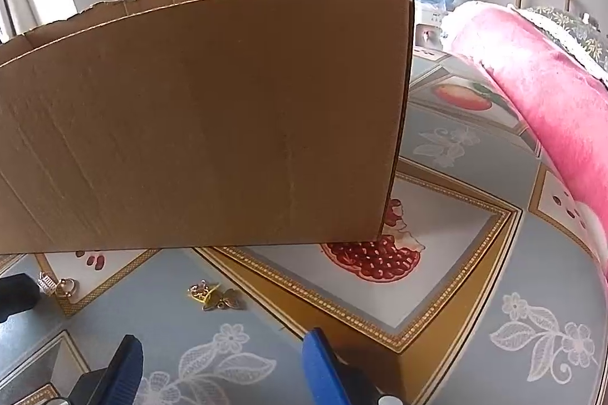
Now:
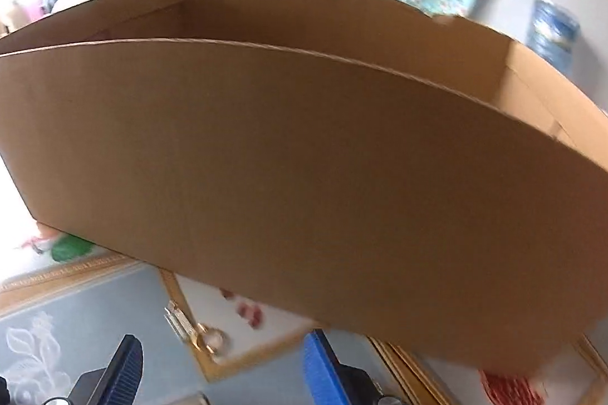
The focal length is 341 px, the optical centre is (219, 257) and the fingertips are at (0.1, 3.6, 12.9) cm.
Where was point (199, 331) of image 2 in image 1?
[59, 285]
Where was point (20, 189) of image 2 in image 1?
out of view
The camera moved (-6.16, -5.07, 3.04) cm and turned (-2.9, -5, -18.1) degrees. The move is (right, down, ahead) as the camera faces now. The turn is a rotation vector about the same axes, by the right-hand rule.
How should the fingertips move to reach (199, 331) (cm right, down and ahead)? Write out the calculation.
Match in image 1: (59, 285)
Lens distortion: noticeable, but triangulation still works here
Corrected for the turn = (59, 285) rotated by (2.9, 5, 18.1) degrees = (95, 223)
Parallax in y = 223 - 331 = -108 px
Pixels from centre = 223 - 257 = -34 px
Depth = (focal length * move down - pixels from centre * move ahead) / parallax = (341 * (-5.07) - (-34) * 3.04) / (-108) = (-1728.87 - (-103.36)) / (-108) = -1625.51 / (-108) = 15.1 cm
Right of the camera = (x - centre x) * depth / focal length = (199 - 219) * 15.1 / 341 = -0.9 cm
Down from the camera = (y - centre y) * depth / focal length = (331 - 257) * 15.1 / 341 = 3.3 cm
From the fingertips = (right, down, depth) - fingertips = (-0.9, 3.3, 15.1) - (0.1, 3.6, 12.9) = (-1.0, -0.3, 2.2) cm
Between the fingers? no
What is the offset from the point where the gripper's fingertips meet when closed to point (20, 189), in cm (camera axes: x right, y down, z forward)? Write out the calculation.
Match in image 1: out of view, so can't triangulate
Depth ≈ 17.1 cm
Right of the camera ≈ -11.5 cm
Down from the camera ≈ -3.9 cm
From the fingertips = (right, down, depth) - fingertips = (-11.5, -3.9, 17.1) - (0.1, 3.6, 12.9) = (-11.6, -7.5, 4.2) cm
Between the fingers? no
